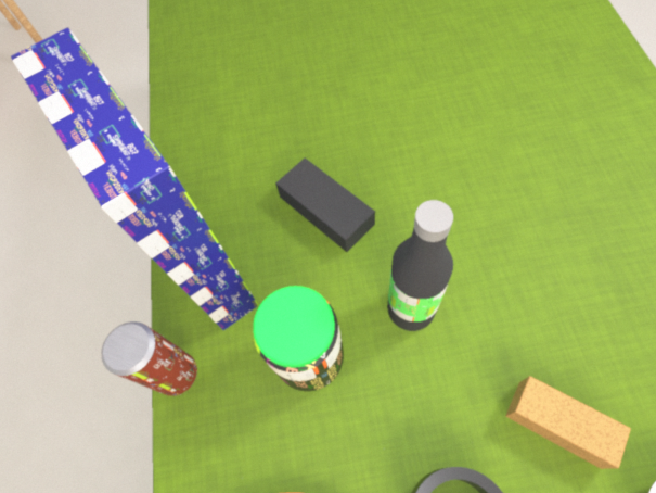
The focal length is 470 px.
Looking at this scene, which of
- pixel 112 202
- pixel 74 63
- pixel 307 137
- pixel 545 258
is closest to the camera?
pixel 112 202

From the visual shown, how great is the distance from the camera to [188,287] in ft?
1.523

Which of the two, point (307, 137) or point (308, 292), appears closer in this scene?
point (308, 292)

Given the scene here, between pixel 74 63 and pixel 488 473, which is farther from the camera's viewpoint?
pixel 488 473

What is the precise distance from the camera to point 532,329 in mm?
562

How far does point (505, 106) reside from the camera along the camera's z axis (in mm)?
713

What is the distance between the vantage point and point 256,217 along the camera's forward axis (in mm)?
661

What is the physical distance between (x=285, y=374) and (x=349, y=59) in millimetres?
551

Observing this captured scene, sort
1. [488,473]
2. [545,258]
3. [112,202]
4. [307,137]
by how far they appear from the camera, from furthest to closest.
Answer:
1. [307,137]
2. [545,258]
3. [488,473]
4. [112,202]

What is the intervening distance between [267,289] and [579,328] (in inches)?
15.23

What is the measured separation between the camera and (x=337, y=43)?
80.2 cm

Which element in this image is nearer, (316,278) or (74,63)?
(74,63)

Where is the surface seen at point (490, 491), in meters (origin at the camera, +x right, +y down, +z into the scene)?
(0.157, 0.235, 0.449)

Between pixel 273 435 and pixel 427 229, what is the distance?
31.2 centimetres

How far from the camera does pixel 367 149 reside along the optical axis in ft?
2.292

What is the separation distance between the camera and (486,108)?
0.715 metres

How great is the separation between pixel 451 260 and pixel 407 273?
4.7cm

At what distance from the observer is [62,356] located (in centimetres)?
129.3

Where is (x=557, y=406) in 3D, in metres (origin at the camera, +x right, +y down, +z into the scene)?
(0.239, 0.166, 0.485)

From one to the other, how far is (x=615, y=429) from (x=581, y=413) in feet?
0.109

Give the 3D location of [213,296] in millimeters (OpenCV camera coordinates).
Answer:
(-125, 55, 510)

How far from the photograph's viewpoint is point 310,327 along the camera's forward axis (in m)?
0.444

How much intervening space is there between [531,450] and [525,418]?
0.047 metres
